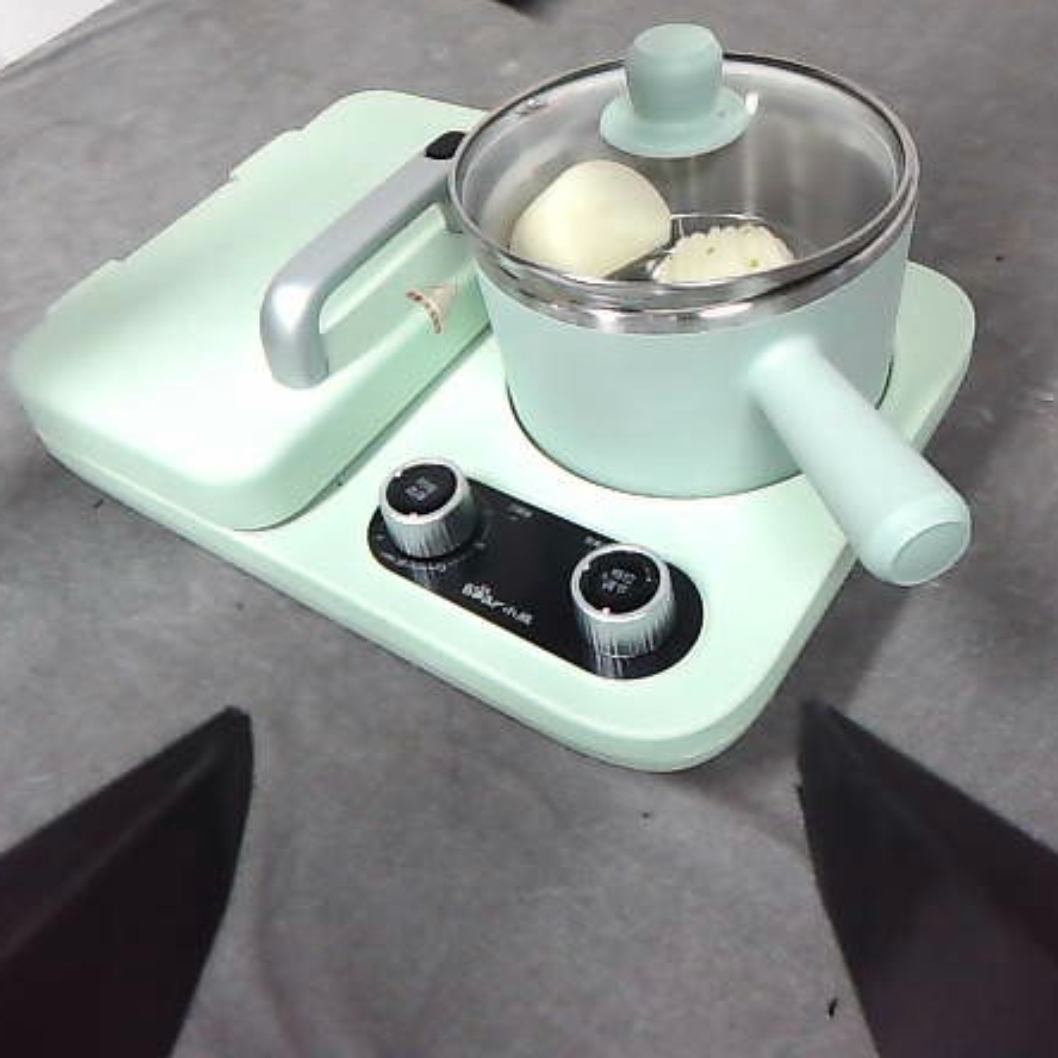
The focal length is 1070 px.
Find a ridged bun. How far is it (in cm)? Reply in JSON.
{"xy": [725, 253], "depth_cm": 38.6}
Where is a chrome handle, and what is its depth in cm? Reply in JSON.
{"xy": [296, 303], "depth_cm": 40.2}
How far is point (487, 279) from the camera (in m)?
0.37
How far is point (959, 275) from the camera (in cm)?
53.1
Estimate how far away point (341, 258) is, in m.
0.41
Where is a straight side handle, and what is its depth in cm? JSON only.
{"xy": [861, 468], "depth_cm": 30.6}
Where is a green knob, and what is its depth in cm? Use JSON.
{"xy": [670, 86], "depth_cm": 34.4}
